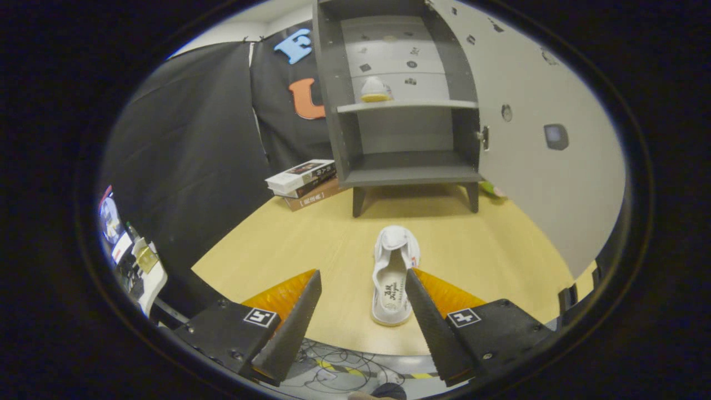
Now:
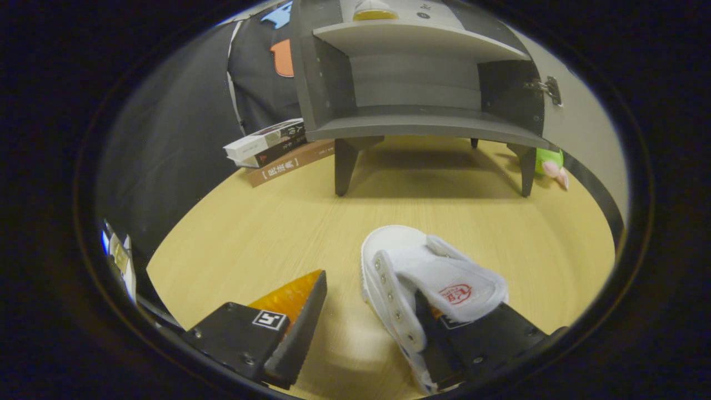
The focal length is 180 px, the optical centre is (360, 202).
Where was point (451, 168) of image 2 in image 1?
[429, 196]
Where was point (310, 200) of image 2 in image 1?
[338, 220]
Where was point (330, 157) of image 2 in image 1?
[347, 192]
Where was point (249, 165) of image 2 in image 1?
[290, 196]
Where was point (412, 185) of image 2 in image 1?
[400, 210]
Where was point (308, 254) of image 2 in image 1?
[341, 247]
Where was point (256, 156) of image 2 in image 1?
[296, 190]
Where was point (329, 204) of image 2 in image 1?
[348, 223]
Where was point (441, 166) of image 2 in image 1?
[422, 195]
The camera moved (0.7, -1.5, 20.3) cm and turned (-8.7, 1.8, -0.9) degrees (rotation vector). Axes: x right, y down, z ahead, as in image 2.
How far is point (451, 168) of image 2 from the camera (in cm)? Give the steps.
In image 1: (429, 196)
Lens distortion: too large to triangulate
Estimated depth ≈ 36.2 cm
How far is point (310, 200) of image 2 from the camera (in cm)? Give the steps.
In image 1: (338, 220)
Lens distortion: small
With the camera's turn undone = (338, 220) rotated by (8.7, -1.8, 0.9) degrees = (332, 192)
Shift in x = 332 - 310 = 22 px
Pixels from centre = 332 - 360 = -28 px
Depth = (focal length * move right - pixels from centre * move ahead) / shift = (180 * 0.7 - (-28) * 20.3) / 22 = (126 - (-568.4)) / 22 = 694.4 / 22 = 31.6 cm
